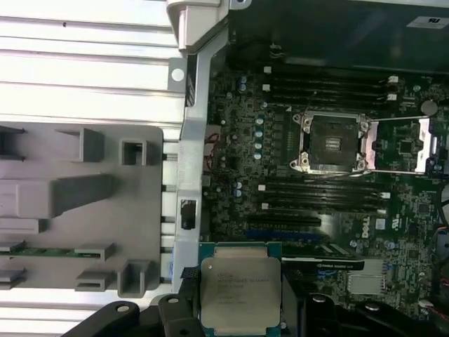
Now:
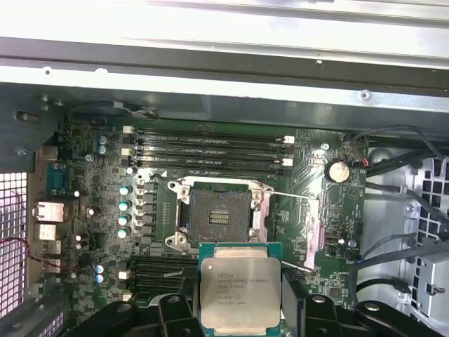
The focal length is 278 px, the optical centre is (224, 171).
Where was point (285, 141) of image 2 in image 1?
[390, 81]
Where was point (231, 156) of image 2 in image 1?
[344, 95]
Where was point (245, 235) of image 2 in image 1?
[354, 159]
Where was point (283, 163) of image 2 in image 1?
[388, 99]
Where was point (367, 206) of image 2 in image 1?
[446, 140]
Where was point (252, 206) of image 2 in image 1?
[359, 135]
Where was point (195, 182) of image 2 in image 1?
[314, 116]
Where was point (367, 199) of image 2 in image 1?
[447, 134]
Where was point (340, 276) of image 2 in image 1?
[428, 194]
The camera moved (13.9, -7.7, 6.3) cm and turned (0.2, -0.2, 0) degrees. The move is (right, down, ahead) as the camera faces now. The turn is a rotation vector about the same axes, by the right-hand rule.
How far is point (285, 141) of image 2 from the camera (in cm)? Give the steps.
Match in image 1: (390, 81)
Lens distortion: small
With the camera's turn undone = (390, 81) rotated by (-0.2, 0.2, 0) degrees = (391, 82)
Shift in x = 391 − 285 = 106 px
Pixels from centre = 391 − 224 = 167 px
Depth = (focal length × move right − pixels from centre × move ahead) / shift = (278 × 13.9 − 167 × 6.3) / 106 = (3864.2 − 1052.1) / 106 = 2812.1 / 106 = 26.5 cm
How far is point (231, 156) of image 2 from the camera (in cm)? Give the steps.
Match in image 1: (344, 95)
Lens distortion: small
With the camera's turn undone = (344, 95) rotated by (-0.2, 0.2, 0) degrees = (345, 96)
Shift in x = 345 − 231 = 114 px
Pixels from centre = 345 − 224 = 121 px
Depth = (focal length × move right − pixels from centre × move ahead) / shift = (278 × 13.9 − 121 × 6.3) / 114 = (3864.2 − 762.3) / 114 = 3101.9 / 114 = 27.2 cm
